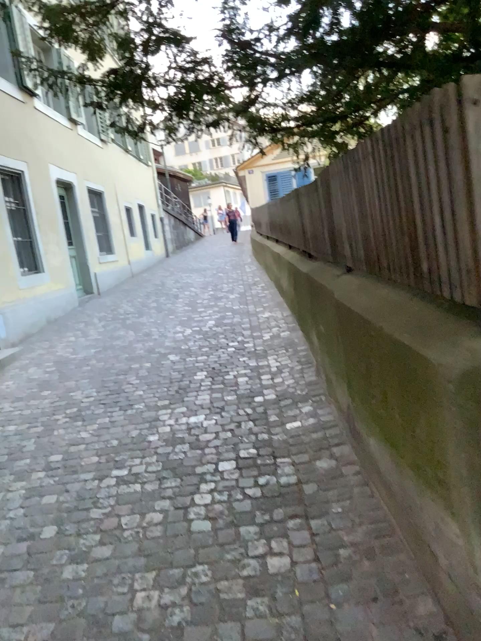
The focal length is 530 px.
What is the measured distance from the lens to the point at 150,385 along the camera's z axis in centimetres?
444

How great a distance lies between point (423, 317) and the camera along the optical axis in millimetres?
1818

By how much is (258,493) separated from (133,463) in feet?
2.75

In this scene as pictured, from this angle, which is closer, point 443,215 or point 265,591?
point 443,215

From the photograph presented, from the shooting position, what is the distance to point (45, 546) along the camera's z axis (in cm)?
238

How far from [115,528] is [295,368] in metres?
2.26

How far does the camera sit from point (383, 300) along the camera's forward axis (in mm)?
2225

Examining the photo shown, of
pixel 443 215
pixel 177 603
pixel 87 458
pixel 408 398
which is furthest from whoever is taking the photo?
pixel 87 458

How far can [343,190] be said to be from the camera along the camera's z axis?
284 cm

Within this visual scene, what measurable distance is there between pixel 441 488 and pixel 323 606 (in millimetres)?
634

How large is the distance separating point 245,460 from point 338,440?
21.1 inches

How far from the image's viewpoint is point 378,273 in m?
2.54

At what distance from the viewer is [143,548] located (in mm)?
2281

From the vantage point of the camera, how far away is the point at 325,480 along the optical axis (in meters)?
2.64

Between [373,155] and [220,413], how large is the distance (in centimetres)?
212

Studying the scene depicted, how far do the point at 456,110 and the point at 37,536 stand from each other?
2.41m

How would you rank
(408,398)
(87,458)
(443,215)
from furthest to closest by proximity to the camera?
(87,458) → (408,398) → (443,215)

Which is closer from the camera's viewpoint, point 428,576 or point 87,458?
point 428,576

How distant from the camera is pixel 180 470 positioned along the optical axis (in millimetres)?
2926

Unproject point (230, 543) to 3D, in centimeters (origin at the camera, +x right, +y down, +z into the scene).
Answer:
(-4, 97, 225)

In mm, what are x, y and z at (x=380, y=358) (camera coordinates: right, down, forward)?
(543, 171, 2051)

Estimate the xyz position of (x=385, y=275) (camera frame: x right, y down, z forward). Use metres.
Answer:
(0.66, -0.17, 2.42)
